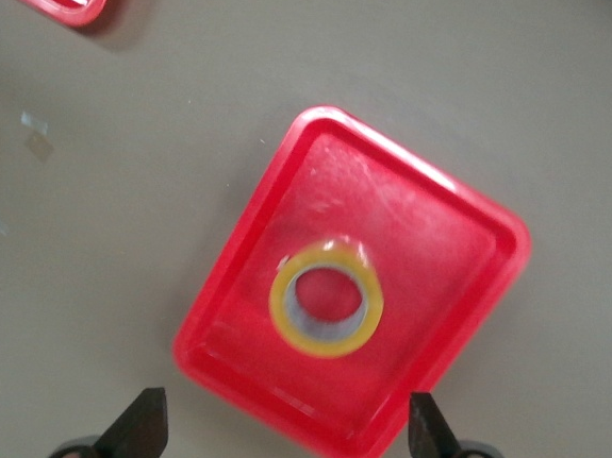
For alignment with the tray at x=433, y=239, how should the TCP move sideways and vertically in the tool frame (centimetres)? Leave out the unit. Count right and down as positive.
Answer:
+13.3, -4.1
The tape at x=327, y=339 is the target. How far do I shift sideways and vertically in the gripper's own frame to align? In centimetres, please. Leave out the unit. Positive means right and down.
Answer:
+2.2, +6.0
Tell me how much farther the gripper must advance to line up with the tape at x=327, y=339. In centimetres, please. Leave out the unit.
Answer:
25.2
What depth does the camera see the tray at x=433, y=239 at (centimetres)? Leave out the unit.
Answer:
43.0
